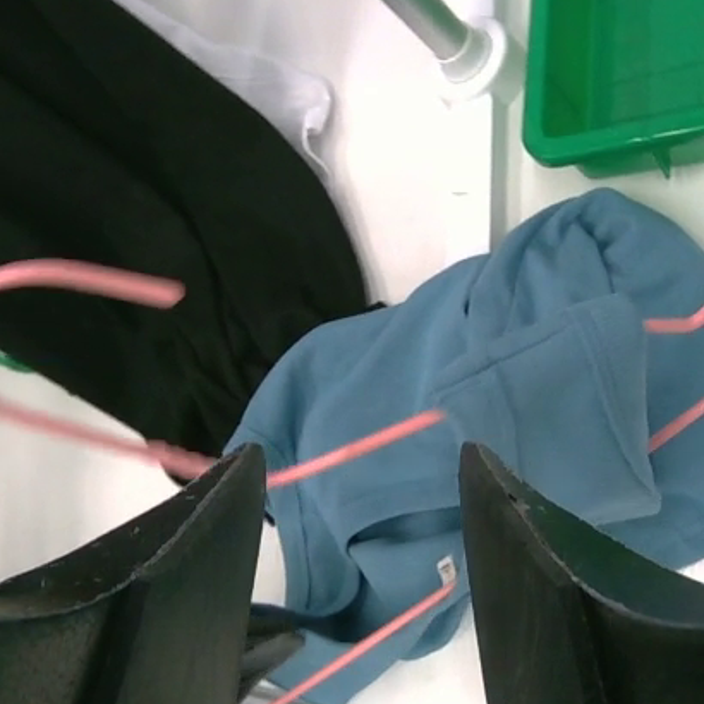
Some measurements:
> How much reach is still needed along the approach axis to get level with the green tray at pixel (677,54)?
288 millimetres.
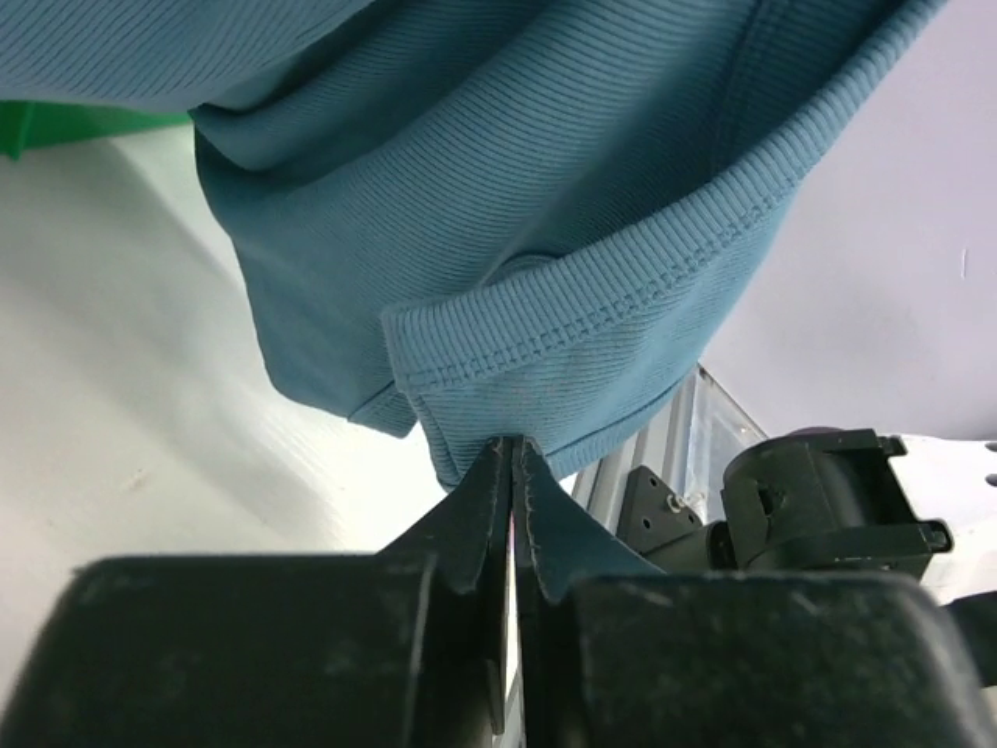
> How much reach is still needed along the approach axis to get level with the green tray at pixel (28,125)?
131 millimetres.
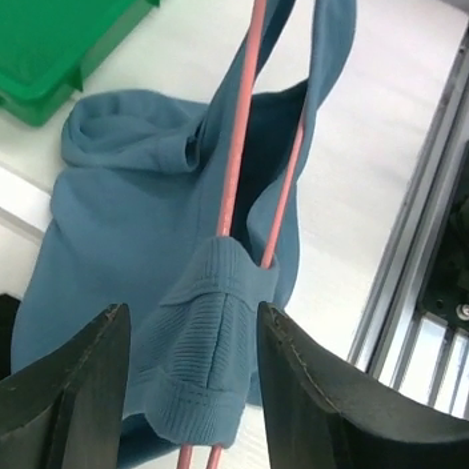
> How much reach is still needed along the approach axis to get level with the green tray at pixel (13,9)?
397 millimetres.
